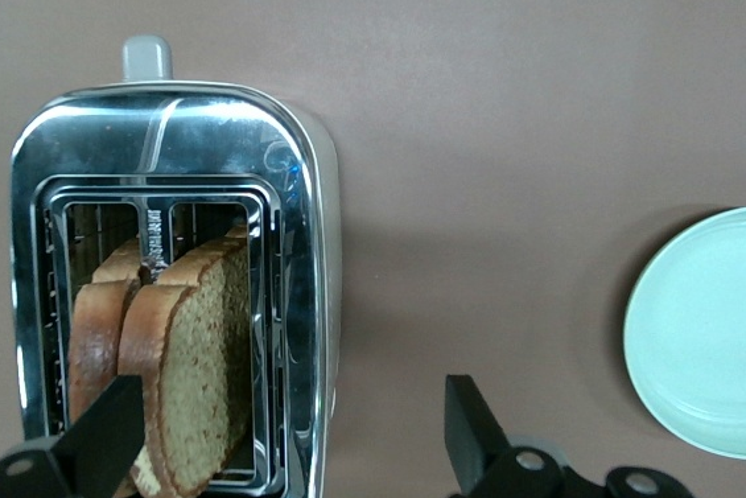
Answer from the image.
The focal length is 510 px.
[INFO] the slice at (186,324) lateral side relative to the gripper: left
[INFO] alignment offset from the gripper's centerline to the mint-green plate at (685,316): 294 mm right / 58 mm down
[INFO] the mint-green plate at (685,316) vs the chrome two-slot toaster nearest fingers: the chrome two-slot toaster
